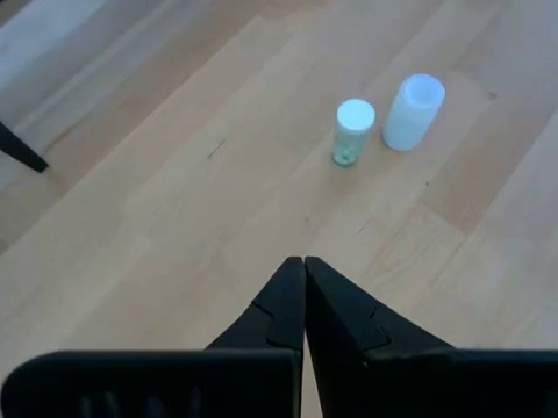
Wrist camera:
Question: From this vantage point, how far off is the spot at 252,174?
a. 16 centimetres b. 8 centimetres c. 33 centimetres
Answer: c.

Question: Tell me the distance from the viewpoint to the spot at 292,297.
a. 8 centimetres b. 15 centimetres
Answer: a.

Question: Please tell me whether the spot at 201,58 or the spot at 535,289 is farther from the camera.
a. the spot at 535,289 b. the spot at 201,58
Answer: b.

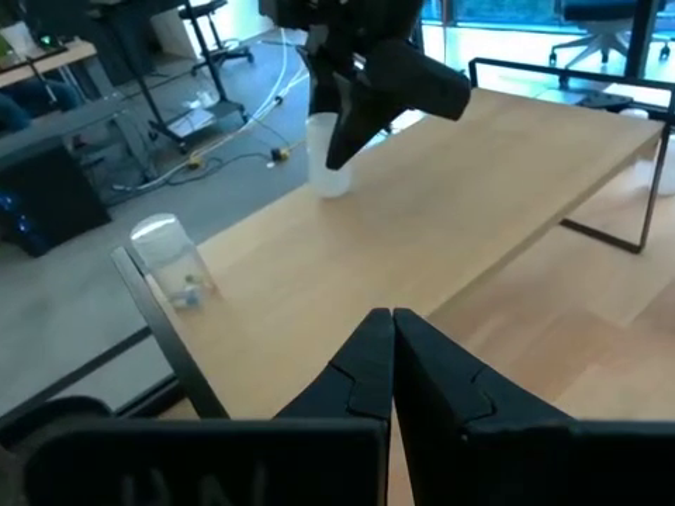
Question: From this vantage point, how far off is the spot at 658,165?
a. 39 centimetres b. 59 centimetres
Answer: a.

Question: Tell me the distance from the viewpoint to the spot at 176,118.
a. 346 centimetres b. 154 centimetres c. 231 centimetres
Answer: a.

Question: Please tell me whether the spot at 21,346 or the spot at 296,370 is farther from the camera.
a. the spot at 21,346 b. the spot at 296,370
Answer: a.

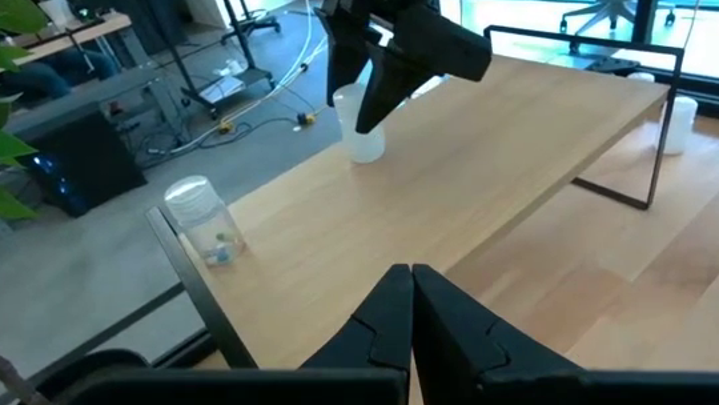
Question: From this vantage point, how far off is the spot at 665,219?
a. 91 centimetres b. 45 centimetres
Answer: b.

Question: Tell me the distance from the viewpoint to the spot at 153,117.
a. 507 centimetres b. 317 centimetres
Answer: b.

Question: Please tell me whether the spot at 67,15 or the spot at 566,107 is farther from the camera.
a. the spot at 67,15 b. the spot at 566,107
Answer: a.

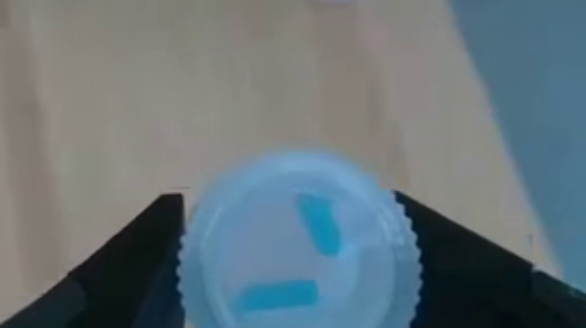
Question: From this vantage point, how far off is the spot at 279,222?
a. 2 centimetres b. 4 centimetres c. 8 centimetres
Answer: c.

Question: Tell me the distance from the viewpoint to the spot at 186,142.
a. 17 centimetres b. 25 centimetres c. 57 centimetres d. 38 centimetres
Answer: b.

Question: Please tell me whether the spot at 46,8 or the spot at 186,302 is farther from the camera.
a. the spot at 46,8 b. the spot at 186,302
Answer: a.

